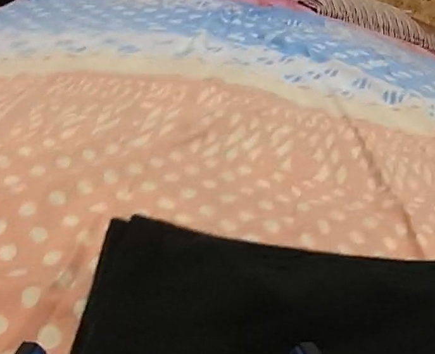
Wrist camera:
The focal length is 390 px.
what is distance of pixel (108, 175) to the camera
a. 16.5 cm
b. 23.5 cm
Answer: b.
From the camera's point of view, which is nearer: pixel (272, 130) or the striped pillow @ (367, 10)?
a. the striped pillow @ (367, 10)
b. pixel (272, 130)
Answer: b.
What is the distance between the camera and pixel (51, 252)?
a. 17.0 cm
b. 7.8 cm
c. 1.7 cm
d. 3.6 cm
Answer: a.
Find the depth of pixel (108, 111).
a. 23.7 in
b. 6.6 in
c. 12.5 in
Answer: c.
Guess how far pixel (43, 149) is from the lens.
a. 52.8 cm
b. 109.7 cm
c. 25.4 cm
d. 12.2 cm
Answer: c.
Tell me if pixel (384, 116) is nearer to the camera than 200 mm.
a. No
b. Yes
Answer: a.
